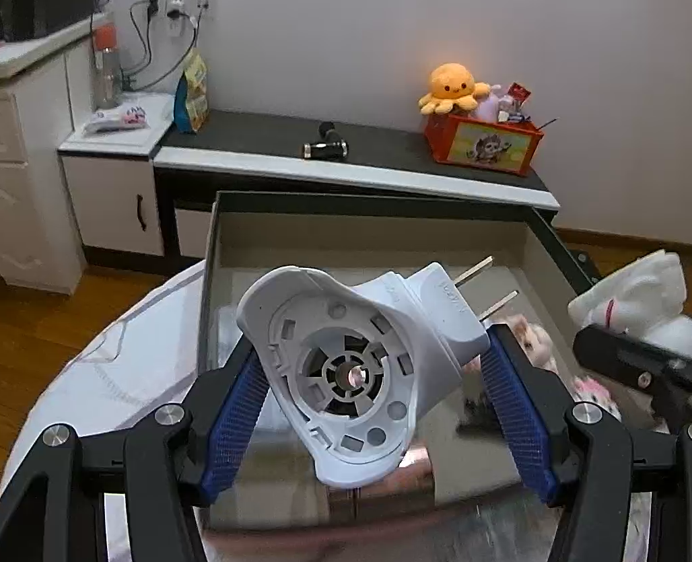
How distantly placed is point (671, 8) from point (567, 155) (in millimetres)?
788

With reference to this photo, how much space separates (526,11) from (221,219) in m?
1.280

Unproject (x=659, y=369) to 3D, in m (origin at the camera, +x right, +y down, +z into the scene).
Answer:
(0.108, 0.036, 0.113)

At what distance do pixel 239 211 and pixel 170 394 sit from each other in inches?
5.70

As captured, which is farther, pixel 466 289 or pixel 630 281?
pixel 466 289

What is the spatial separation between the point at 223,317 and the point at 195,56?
1.105 meters

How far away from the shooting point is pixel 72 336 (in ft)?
3.275

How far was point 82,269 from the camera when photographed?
1156mm

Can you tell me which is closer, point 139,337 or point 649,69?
point 139,337

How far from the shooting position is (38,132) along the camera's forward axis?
78.6 cm

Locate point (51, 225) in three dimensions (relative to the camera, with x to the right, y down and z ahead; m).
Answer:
(-0.826, -0.121, 0.941)

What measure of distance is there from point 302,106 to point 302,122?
59 millimetres

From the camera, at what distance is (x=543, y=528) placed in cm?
20.1

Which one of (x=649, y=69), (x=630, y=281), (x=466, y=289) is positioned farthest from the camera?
(x=649, y=69)

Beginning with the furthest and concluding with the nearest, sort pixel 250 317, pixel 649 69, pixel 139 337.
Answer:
pixel 649 69, pixel 139 337, pixel 250 317

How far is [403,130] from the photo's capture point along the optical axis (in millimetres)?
1313

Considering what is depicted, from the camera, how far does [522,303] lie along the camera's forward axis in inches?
13.39

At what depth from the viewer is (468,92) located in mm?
1068

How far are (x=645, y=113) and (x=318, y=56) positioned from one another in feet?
4.382

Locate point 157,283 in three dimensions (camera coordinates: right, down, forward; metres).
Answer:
(-0.589, 0.022, 1.207)

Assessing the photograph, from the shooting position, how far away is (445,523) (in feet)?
0.666

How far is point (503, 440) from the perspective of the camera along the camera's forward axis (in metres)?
0.243

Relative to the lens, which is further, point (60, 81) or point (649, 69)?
point (649, 69)
